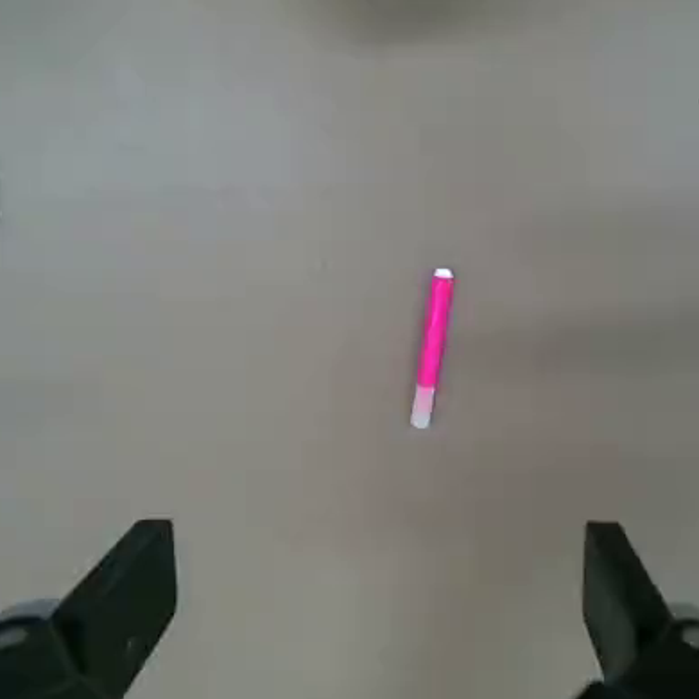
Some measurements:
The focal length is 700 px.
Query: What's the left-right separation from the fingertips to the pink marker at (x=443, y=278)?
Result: right by 19 millimetres
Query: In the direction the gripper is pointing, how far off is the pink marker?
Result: 405 millimetres
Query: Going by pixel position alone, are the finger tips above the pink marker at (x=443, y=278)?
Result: no
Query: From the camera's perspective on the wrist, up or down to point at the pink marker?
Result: up
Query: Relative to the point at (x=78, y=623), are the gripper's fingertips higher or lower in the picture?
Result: higher
